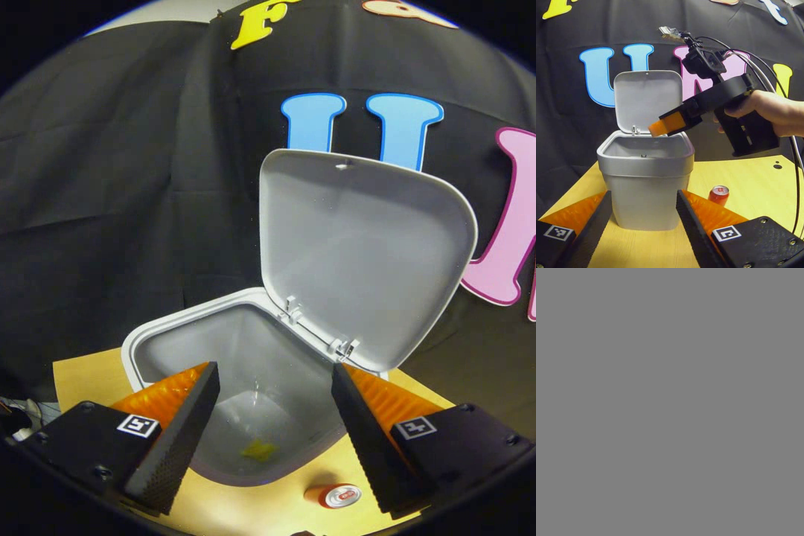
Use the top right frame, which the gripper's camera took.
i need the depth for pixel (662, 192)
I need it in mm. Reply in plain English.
The range from the camera to pixel (662, 192) is 322 mm.
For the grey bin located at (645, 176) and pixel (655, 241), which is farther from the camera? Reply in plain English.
Of the grey bin located at (645, 176) and pixel (655, 241), the one with the larger depth is pixel (655, 241).
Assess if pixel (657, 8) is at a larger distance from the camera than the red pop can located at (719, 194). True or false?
true
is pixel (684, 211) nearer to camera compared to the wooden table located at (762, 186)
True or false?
true
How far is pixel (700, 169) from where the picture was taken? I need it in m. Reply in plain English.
The camera sees pixel (700, 169) at a depth of 0.773 m.
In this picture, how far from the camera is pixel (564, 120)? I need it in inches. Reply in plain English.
The distance between the lens and pixel (564, 120) is 26.9 in.
